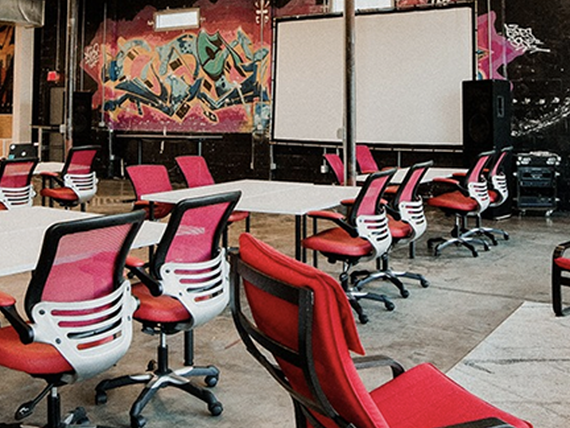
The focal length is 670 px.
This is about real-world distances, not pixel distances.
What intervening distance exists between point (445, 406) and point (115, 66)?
44.4 ft

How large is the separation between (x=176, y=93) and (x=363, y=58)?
14.2ft

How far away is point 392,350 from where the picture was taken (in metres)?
3.89

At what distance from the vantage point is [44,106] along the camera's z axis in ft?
50.8

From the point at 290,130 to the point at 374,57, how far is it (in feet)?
6.49

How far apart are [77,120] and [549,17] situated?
942 centimetres

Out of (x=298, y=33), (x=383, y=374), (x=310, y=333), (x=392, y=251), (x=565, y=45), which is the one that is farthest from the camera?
(x=298, y=33)

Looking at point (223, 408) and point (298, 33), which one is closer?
point (223, 408)

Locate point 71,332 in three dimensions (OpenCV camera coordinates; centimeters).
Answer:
(-74, 41, 241)

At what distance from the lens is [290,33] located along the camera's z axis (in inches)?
458

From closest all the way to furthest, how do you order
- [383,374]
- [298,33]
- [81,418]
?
[81,418]
[383,374]
[298,33]

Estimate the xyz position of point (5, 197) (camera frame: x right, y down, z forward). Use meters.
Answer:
(-2.56, -0.15, 6.35)

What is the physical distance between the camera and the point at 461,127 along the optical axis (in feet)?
32.8

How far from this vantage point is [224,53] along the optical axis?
12784mm

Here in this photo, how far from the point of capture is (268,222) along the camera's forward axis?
895cm

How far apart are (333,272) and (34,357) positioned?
384 cm

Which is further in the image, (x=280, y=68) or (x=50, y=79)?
(x=50, y=79)

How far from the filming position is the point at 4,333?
265 cm

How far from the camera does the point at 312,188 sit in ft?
18.8

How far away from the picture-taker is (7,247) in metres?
3.01

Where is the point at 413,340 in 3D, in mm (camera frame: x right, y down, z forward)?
(789, 767, 4080)

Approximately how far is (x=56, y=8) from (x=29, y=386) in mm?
13139

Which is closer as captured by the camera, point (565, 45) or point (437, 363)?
point (437, 363)
